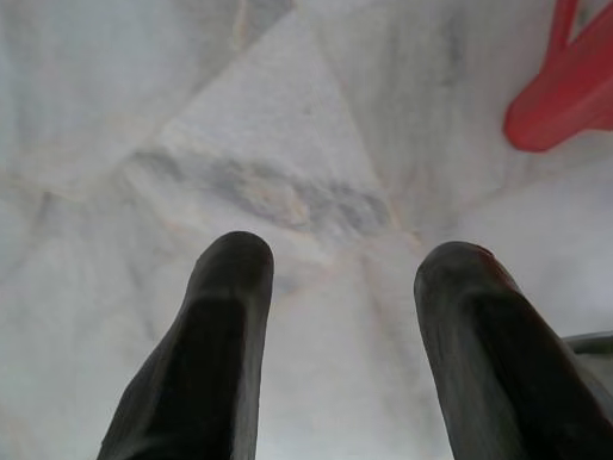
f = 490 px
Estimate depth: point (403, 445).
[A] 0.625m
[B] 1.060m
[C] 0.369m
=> A
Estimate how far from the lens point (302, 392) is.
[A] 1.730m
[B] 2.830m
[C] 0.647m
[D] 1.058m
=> C
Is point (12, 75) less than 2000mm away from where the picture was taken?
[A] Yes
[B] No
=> A
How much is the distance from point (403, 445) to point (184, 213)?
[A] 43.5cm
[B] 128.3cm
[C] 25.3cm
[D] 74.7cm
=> A
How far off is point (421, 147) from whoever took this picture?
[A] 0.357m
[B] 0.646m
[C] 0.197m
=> B
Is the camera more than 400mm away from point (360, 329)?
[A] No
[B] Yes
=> B
